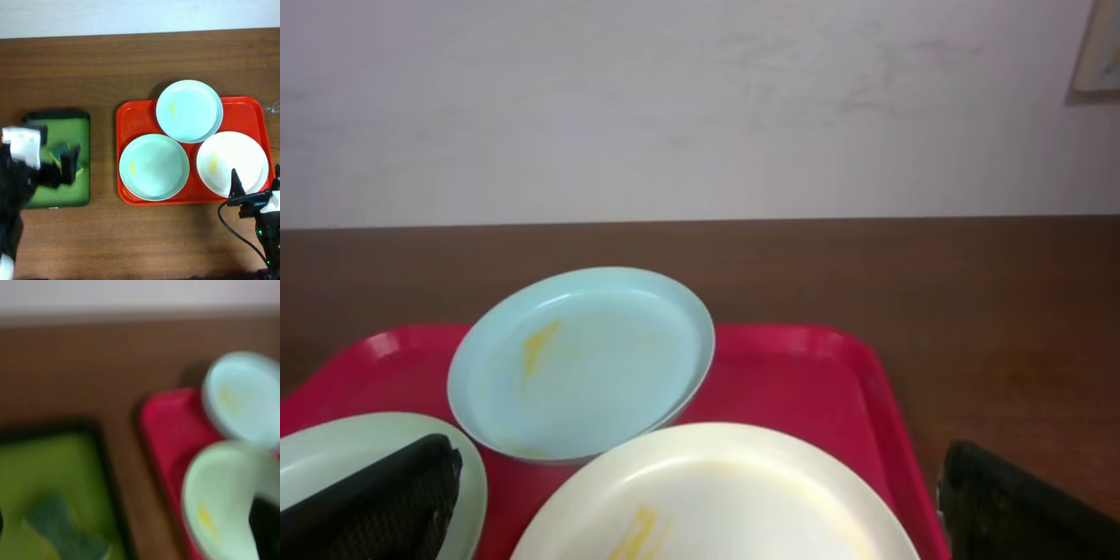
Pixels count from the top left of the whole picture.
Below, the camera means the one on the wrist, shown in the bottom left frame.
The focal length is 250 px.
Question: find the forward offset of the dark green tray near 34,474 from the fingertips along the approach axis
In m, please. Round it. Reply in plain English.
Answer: The approach depth from the fingertips to the dark green tray near 34,474 is about 0.21 m.

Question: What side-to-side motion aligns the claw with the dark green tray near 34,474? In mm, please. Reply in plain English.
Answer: For the fingers to line up with the dark green tray near 34,474, the hand should shift 127 mm left.

